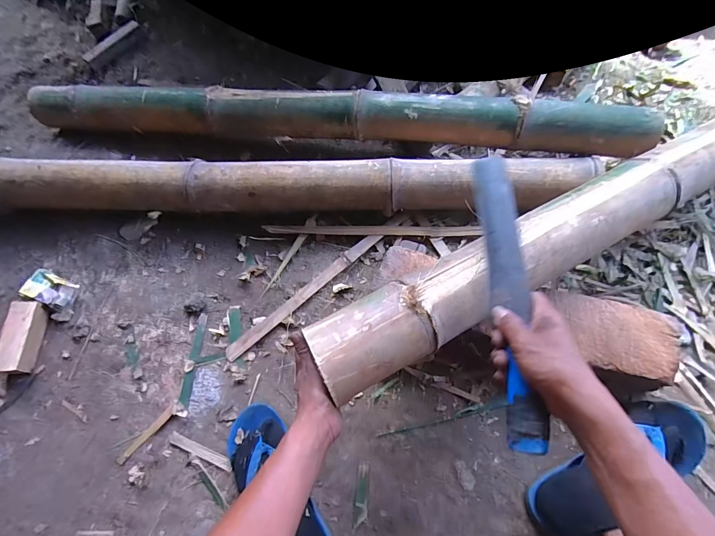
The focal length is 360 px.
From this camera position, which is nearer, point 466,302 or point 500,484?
point 466,302

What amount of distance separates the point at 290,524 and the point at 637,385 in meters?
0.520

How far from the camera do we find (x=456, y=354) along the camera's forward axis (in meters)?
0.637

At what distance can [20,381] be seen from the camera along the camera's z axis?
0.664 metres

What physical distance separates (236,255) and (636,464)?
0.707 metres

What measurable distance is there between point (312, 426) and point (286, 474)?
5.6cm

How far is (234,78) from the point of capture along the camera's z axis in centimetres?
102.6

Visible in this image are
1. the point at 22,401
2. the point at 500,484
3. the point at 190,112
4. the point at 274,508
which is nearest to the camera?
the point at 274,508

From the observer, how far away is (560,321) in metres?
0.353

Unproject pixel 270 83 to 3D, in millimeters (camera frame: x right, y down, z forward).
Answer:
(-247, -522, 1010)

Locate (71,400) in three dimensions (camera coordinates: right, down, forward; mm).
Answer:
(-525, 244, 659)

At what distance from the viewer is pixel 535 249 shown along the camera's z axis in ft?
1.614

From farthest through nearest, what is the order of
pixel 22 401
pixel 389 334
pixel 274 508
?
1. pixel 22 401
2. pixel 389 334
3. pixel 274 508

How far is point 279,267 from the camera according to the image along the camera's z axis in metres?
0.748

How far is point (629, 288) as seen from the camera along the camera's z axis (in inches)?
25.80

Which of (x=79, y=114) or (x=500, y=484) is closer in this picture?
(x=500, y=484)

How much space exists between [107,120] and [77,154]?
12.2cm

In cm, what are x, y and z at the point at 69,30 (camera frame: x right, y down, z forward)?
(-98.1, -81.1, 122.2)

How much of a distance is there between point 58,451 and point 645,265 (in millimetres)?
1121

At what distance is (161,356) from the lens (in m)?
0.678

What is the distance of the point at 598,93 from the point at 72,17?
1.700 metres

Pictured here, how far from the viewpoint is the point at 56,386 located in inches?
26.35
